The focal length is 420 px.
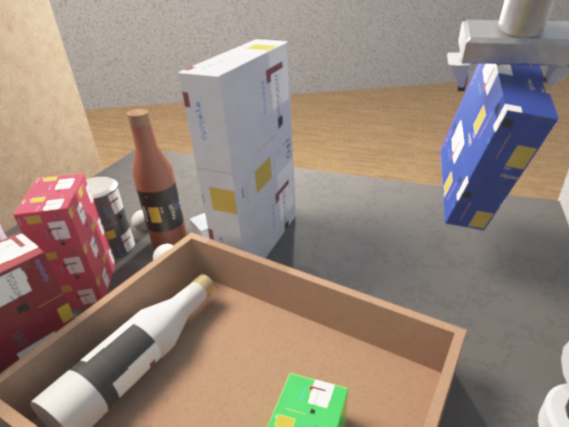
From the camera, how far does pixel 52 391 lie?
17.26 inches

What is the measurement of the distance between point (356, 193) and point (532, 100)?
17.08 inches

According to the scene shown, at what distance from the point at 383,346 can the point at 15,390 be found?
0.40 metres

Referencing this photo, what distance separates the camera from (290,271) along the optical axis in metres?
0.55

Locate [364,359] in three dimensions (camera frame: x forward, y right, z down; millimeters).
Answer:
(510, 99, 180)

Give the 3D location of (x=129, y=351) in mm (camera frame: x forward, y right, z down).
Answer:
(481, -169, 152)

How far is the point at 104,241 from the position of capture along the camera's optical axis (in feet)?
2.19

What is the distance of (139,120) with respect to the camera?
0.62m

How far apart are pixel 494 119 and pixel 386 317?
0.26m

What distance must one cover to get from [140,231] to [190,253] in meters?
0.19

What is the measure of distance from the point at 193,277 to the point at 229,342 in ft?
0.46

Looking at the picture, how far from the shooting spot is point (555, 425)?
0.39 m

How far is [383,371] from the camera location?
0.49 m

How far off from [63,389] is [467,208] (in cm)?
51.9

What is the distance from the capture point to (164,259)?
588 mm

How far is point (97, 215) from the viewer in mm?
653

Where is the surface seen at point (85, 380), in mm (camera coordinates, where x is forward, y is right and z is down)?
(448, -201, 171)

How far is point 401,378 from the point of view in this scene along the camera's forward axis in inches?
19.07
